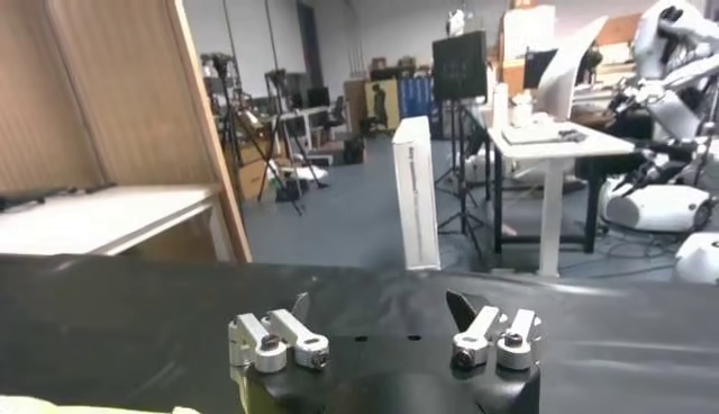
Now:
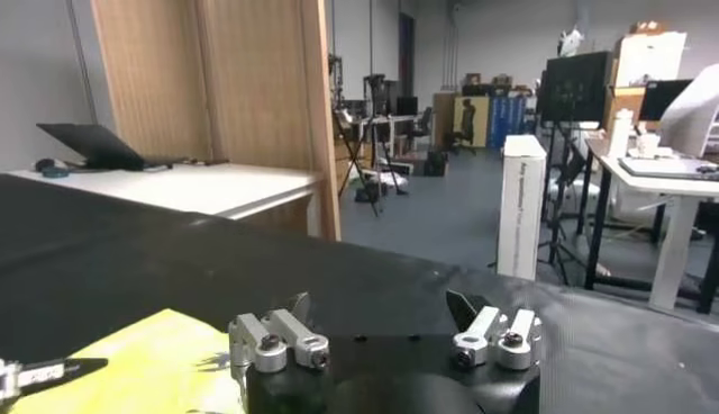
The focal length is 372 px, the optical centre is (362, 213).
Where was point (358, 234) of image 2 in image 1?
[280, 238]
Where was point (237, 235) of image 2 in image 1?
[109, 272]
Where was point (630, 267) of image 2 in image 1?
[532, 223]
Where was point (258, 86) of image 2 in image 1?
[137, 98]
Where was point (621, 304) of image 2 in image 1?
[471, 279]
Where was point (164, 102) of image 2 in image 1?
[27, 128]
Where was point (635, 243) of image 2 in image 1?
[534, 200]
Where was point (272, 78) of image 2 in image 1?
[151, 88]
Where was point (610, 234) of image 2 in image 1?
[514, 196]
